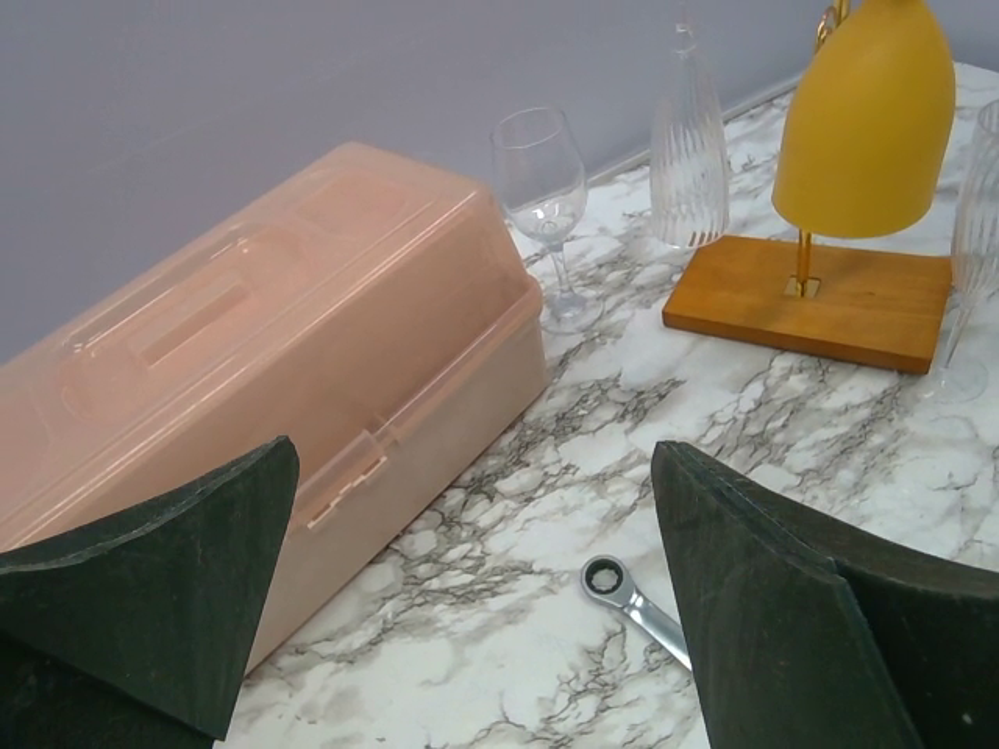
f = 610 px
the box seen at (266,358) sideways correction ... Left 13.3 cm.
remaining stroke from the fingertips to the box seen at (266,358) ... 15.9 cm.
